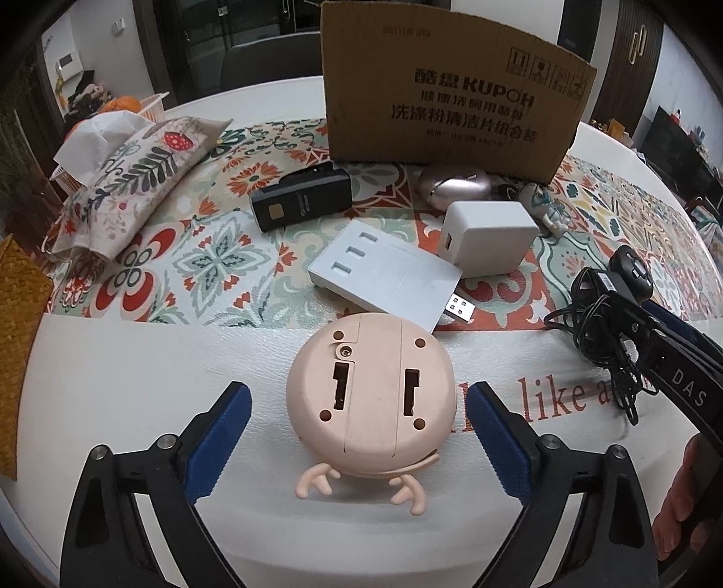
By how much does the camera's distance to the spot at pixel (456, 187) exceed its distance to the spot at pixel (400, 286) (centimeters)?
3.0
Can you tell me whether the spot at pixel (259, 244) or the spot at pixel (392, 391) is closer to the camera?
spot at pixel (392, 391)
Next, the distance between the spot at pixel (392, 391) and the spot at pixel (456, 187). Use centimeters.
14.6
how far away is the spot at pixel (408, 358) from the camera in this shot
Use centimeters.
10.5
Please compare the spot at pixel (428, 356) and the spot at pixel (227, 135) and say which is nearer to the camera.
spot at pixel (428, 356)
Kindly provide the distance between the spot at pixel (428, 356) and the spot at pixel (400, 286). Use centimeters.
4.7
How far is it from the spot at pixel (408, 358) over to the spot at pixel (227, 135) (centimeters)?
36.4
